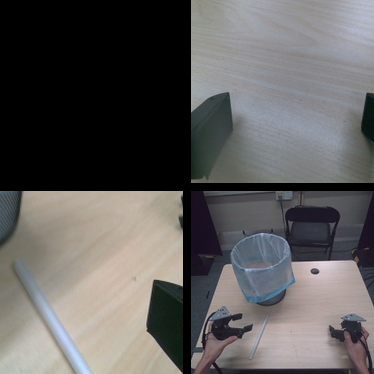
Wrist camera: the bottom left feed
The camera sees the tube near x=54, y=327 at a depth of 8.5 in.
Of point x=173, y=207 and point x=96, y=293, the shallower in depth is point x=96, y=293.
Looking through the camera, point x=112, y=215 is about 14.9 in away.
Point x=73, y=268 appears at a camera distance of 10.9 in.
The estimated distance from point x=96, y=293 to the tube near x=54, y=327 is 2.6 in.
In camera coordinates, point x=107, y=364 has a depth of 8.4 in.
